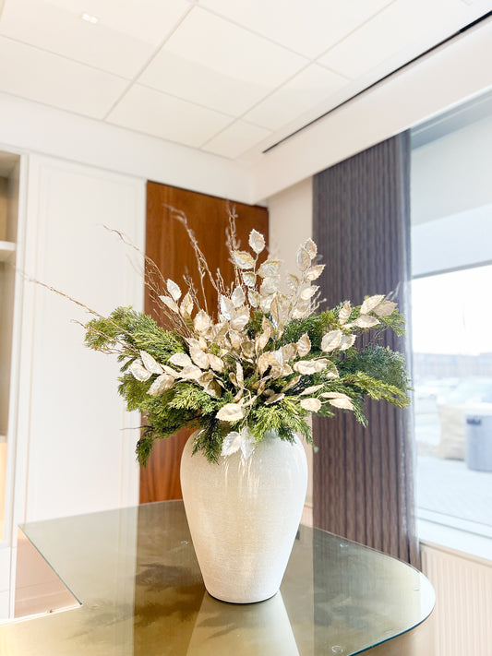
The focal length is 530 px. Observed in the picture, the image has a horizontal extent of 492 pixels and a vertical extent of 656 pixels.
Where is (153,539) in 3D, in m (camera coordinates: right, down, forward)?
(-0.24, 0.56, 1.40)

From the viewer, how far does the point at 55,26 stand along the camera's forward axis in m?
2.07

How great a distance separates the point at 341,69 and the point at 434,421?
1.77 m

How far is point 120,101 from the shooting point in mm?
2635

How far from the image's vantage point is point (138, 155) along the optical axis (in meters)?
3.01

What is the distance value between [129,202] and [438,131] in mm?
1678

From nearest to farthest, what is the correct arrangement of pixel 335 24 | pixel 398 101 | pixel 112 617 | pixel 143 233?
pixel 112 617 < pixel 335 24 < pixel 398 101 < pixel 143 233

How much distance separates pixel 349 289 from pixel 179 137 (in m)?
1.31

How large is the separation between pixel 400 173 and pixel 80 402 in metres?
1.96

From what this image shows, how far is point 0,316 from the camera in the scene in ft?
9.58

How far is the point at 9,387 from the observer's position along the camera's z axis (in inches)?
102

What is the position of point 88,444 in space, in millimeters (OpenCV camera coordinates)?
(-823, 606, 2762)

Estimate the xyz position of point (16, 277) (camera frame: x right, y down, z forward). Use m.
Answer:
(-1.15, -0.25, 2.66)

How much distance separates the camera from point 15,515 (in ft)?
8.31

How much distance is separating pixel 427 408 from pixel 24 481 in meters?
2.05

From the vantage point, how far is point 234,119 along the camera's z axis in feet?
9.23

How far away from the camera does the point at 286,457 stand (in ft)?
3.37

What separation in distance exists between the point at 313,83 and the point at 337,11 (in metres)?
0.50

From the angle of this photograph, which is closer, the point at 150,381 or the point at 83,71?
the point at 150,381

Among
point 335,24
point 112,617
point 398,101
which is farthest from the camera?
point 398,101

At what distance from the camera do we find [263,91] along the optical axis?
2.52 m

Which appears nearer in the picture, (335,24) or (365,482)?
(335,24)

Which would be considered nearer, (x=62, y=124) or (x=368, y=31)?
(x=368, y=31)
